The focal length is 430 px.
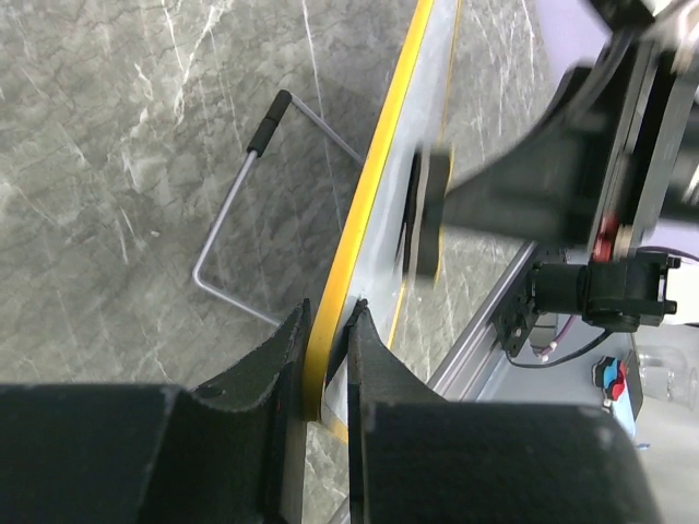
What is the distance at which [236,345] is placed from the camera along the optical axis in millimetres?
277

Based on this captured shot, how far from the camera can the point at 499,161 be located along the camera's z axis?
210 millimetres

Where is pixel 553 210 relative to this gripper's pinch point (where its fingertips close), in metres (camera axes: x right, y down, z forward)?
(0.107, -0.045, 0.060)

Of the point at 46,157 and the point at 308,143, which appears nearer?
the point at 46,157

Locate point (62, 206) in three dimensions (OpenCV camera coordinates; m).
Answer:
(-0.143, -0.029, 0.212)

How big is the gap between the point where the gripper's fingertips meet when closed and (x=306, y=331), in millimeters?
29

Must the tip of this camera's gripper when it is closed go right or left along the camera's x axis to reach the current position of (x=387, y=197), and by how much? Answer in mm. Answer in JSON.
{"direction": "right", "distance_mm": 20}

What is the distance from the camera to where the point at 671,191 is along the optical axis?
0.646ft

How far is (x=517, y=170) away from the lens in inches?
8.19

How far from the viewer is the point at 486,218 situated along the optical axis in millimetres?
215

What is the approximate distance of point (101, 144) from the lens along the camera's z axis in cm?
22.3

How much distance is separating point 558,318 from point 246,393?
605mm

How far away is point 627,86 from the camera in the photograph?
0.19m

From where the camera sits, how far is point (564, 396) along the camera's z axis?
63.8cm

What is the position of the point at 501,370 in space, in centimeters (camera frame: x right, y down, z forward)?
(18.4, 12.6, 50.8)

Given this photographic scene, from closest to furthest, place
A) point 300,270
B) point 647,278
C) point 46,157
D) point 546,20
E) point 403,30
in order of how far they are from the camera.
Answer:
point 46,157, point 300,270, point 403,30, point 647,278, point 546,20

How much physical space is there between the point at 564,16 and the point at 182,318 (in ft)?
2.08

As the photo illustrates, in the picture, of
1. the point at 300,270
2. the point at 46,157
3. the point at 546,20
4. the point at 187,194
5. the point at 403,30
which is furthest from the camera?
the point at 546,20

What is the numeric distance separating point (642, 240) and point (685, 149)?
45 millimetres

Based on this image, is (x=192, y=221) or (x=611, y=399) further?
(x=611, y=399)

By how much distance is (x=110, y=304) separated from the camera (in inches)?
8.94

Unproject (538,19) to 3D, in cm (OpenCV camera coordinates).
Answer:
(26.0, -33.5, 57.6)

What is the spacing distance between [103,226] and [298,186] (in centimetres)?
13.2

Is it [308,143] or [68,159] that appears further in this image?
[308,143]

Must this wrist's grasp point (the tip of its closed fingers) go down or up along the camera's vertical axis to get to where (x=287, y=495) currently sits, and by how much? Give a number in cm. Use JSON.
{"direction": "down", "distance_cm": 2.9}

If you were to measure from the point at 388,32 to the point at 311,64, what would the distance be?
3.97 inches

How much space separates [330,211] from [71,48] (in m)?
0.18
